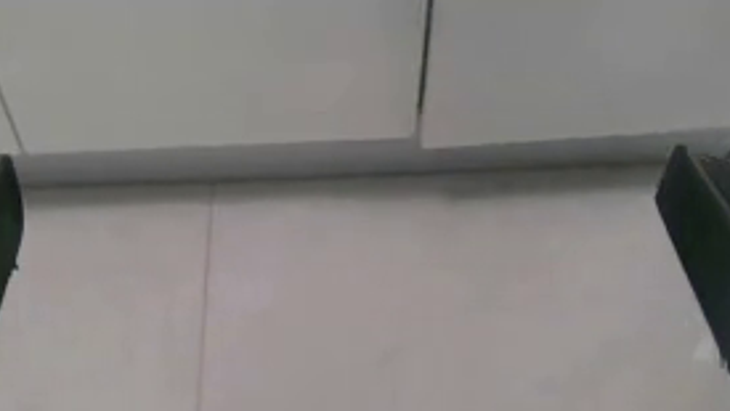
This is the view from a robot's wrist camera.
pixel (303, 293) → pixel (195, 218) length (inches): 6.1
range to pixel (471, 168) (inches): 39.9
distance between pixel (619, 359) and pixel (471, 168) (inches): 10.7
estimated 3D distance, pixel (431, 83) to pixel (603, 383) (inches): 13.0
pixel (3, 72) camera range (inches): 30.6
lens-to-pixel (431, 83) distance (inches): 33.0
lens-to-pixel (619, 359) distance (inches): 34.2
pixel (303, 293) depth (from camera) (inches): 35.3
